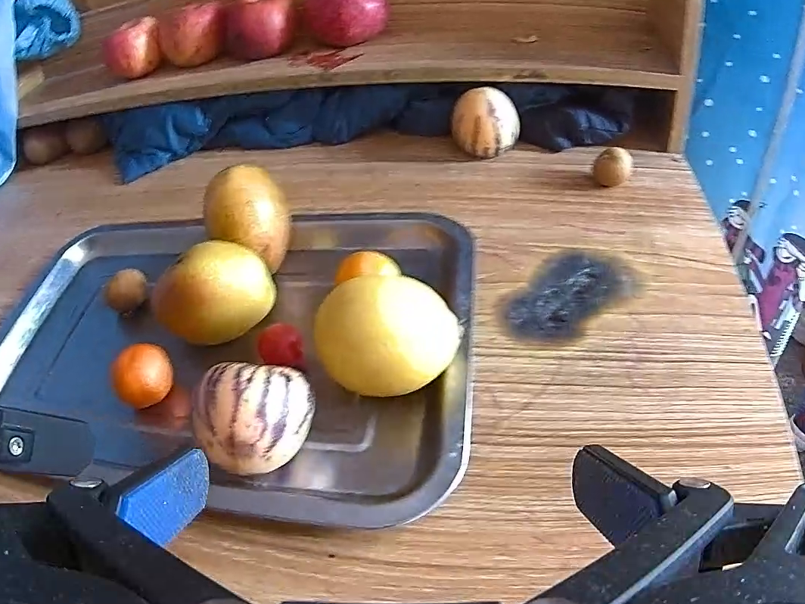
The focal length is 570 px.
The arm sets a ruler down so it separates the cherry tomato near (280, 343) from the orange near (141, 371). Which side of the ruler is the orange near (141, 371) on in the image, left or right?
Left
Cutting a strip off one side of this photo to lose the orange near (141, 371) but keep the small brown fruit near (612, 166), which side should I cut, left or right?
Left
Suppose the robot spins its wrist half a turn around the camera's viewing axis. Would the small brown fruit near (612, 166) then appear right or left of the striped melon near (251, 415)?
Left
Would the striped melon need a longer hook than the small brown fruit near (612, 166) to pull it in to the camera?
No
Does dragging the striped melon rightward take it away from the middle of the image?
No
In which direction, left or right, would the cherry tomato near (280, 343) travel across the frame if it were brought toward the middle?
Right
